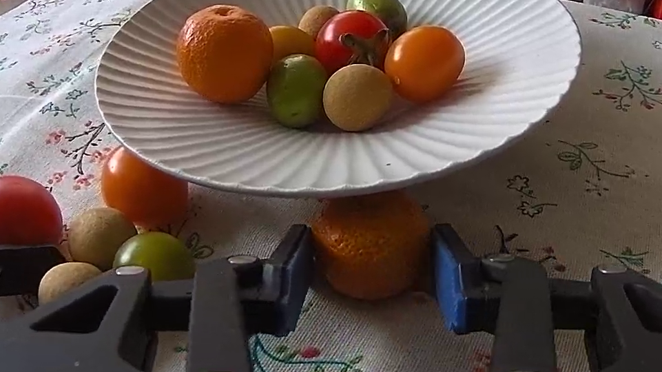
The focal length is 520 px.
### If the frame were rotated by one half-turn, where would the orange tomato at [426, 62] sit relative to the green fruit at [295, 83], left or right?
Left.

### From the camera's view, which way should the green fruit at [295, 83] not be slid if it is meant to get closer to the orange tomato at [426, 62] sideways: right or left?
Left.

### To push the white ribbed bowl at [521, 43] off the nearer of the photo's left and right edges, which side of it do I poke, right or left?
Left.

